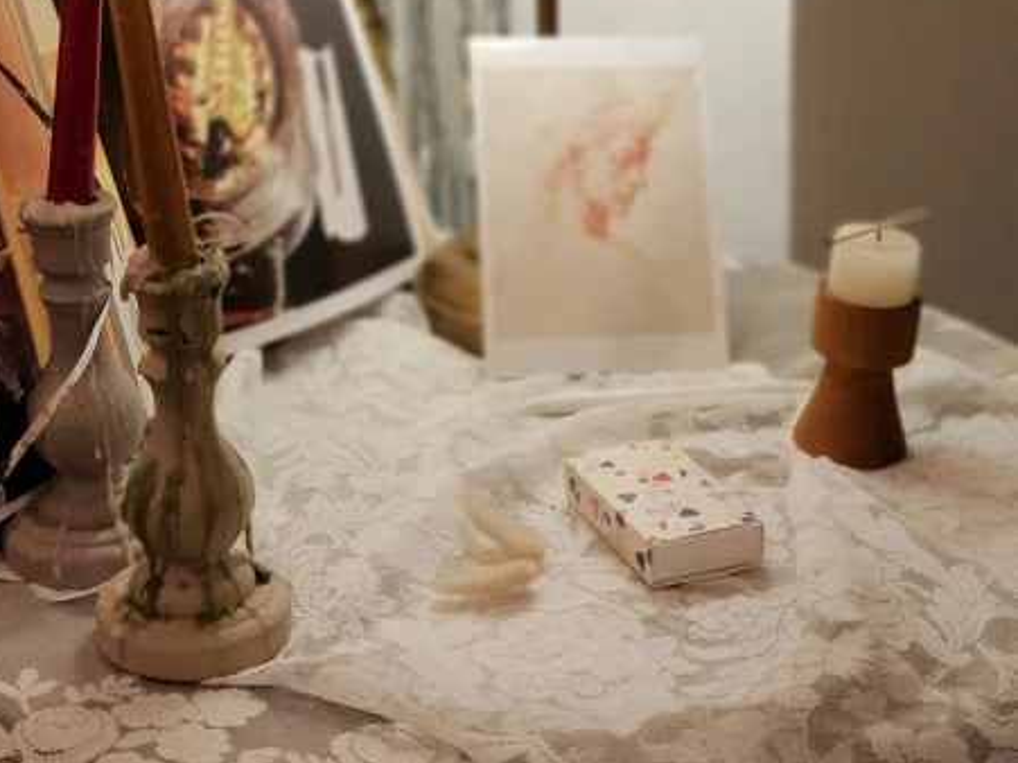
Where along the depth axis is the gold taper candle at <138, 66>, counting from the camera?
~1.215 m
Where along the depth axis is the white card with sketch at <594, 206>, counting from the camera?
~1.578 m
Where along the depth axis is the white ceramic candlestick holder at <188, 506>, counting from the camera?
~1.256 m
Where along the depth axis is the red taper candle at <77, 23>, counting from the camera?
~1.258 m
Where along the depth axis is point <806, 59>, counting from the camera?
~1.823 m
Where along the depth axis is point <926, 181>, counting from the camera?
~1.871 m
